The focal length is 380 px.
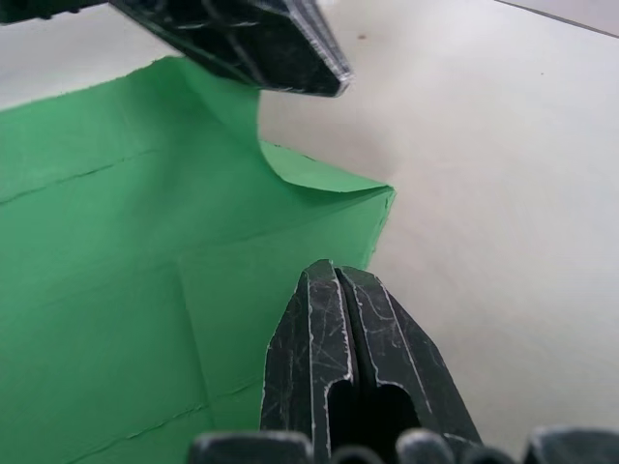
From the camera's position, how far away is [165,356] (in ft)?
0.314

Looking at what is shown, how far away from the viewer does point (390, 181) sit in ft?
0.446

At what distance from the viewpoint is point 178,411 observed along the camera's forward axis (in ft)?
0.293

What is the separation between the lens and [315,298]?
0.072 metres

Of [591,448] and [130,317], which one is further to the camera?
[130,317]

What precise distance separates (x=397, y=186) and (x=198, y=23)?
0.080 m

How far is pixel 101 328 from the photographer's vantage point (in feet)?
0.341

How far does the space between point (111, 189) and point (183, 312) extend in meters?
0.061

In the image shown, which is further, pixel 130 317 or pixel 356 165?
pixel 356 165

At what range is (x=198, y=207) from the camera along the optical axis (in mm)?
125

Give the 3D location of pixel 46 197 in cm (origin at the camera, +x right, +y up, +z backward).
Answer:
(-9.6, 1.2, -13.6)

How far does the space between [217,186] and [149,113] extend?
0.173 ft

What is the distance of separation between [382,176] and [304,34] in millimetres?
64

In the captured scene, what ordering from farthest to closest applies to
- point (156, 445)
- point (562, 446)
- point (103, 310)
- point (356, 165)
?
1. point (356, 165)
2. point (103, 310)
3. point (156, 445)
4. point (562, 446)

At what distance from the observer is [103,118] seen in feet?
0.514

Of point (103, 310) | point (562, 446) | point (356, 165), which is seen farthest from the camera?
point (356, 165)

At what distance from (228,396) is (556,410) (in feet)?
0.268

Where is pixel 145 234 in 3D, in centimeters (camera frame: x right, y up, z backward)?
(-5.3, -0.1, -12.1)

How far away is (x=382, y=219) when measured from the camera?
0.126 meters

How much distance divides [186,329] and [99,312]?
0.029 meters

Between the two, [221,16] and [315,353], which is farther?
[221,16]

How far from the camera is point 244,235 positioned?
0.382ft

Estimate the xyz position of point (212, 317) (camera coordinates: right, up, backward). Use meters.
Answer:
(-0.026, -0.023, -0.100)
